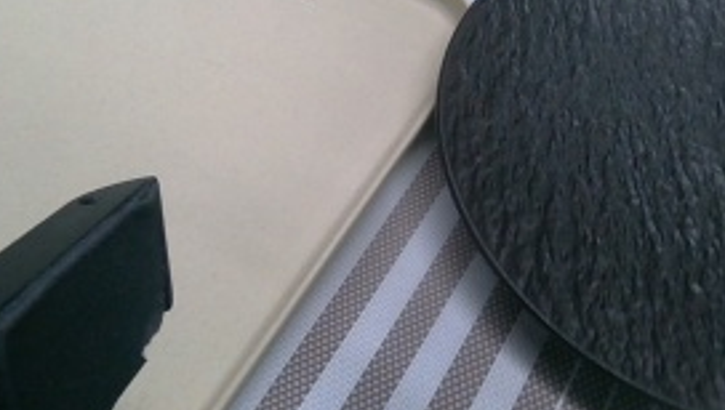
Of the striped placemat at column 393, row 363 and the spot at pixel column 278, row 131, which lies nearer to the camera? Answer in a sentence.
Looking at the striped placemat at column 393, row 363 and the spot at pixel column 278, row 131, what sits nearer the lens is the striped placemat at column 393, row 363.
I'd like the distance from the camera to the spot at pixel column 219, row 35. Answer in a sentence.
From the lens, the spot at pixel column 219, row 35 is about 25.5 centimeters away.
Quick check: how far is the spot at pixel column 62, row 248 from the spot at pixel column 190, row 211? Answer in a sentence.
A string stretched from the spot at pixel column 62, row 248 to the spot at pixel column 190, row 211 would measure 14.8 centimeters.
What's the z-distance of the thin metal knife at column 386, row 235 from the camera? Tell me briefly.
I don't see a thin metal knife.
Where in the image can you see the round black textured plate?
column 686, row 110
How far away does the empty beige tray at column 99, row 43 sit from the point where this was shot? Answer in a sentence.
Relative to the camera, the empty beige tray at column 99, row 43 sits at a depth of 25.7 centimeters.
